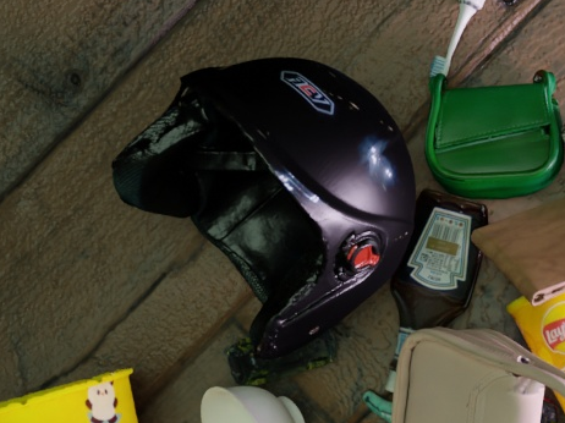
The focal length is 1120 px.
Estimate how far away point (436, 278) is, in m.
1.045
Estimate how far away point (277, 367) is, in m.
1.066
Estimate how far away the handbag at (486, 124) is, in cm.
106.3
